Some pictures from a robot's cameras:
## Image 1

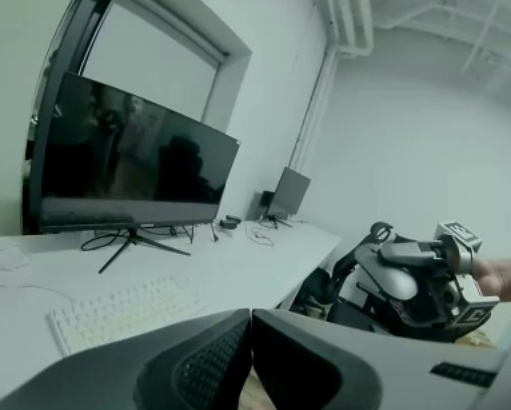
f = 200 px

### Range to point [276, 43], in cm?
roughly 114 cm

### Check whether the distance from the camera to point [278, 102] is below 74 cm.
no

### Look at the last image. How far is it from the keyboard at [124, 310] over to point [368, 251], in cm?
roughly 50 cm

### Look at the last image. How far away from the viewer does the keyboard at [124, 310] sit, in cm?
roughly 37 cm

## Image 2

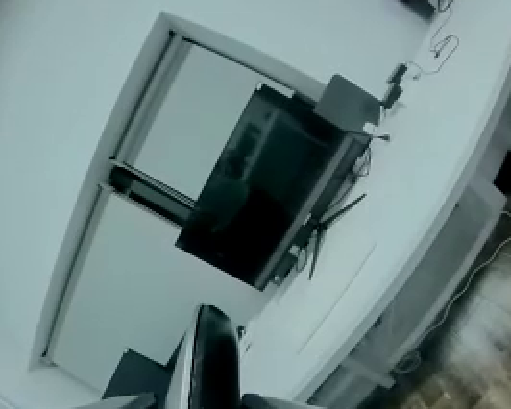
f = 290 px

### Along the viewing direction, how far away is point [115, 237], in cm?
roughly 138 cm

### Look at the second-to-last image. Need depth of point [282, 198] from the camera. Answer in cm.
roughly 149 cm

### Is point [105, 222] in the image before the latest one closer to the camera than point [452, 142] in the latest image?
yes

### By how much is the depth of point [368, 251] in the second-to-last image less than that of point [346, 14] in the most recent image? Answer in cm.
87 cm

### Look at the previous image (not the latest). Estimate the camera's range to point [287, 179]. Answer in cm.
roughly 143 cm

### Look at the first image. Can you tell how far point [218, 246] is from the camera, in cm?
roughly 88 cm

